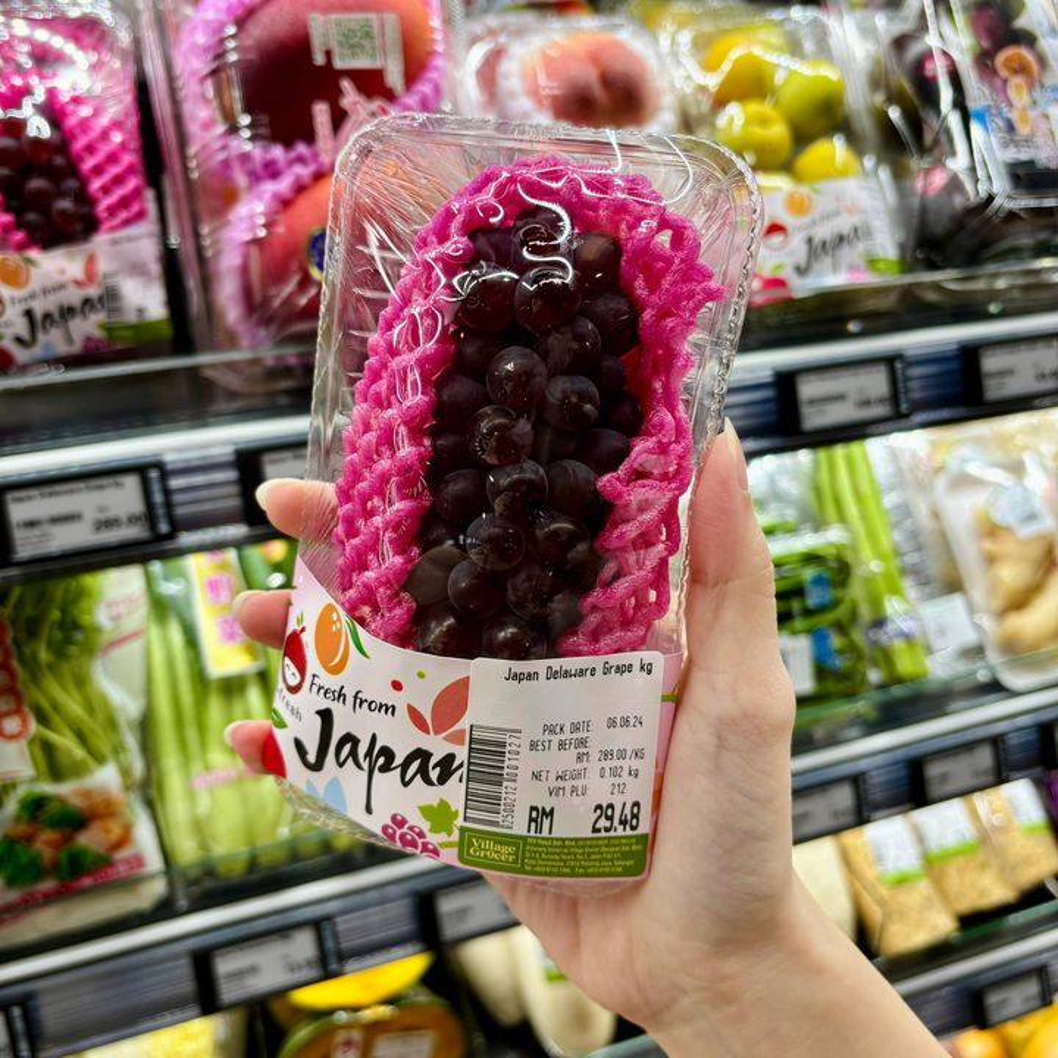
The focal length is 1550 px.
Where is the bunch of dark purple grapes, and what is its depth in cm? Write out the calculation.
Location: (525, 441)
Endpoints: (490, 653), (560, 212)
Size in the image = √((560 − 490)² + (653 − 212)²) = 447 px
Real size ≈ 13.2 cm
Depth = focal length × real size ÷ size in the image = 1550 × 13.2 ÷ 447 = 45.8 cm
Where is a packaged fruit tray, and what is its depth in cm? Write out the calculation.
Location: (565, 72)
Endpoints: (460, 59), (669, 84)
Size in the image = √((669 − 460)² + (84 − 59)²) = 210 px
Real size ≈ 9.9 cm
Depth = focal length × real size ÷ size in the image = 1550 × 9.9 ÷ 210 = 73.1 cm
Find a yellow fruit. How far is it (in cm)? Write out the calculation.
Location: (744, 63)
Endpoints: (713, 91), (781, 30)
Size in the image = √((781 − 713)² + (91 − 30)²) = 91 px
Real size ≈ 4.5 cm
Depth = focal length × real size ÷ size in the image = 1550 × 4.5 ÷ 91 = 76.6 cm
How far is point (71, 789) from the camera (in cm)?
66.0
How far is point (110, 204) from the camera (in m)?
0.603
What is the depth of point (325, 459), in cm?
52.5
